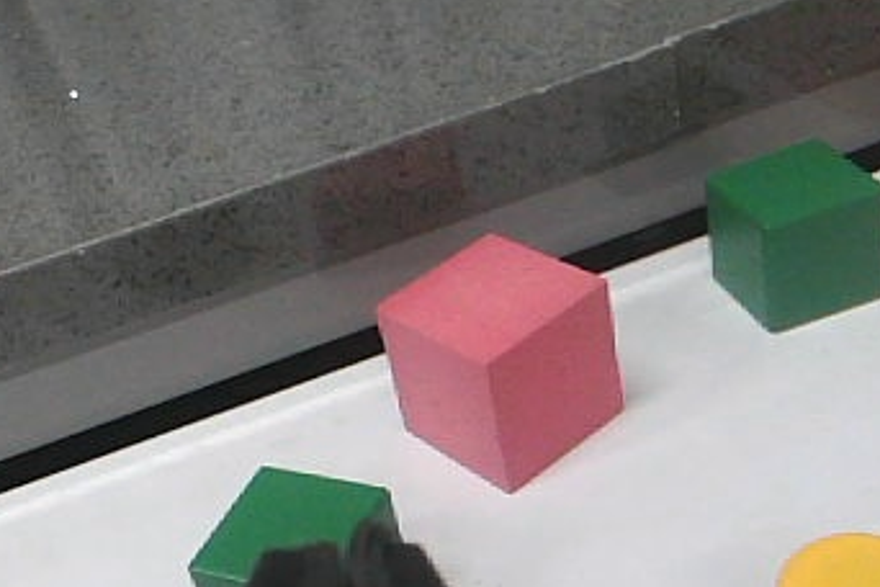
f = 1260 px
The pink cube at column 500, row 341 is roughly 9.1 cm across.
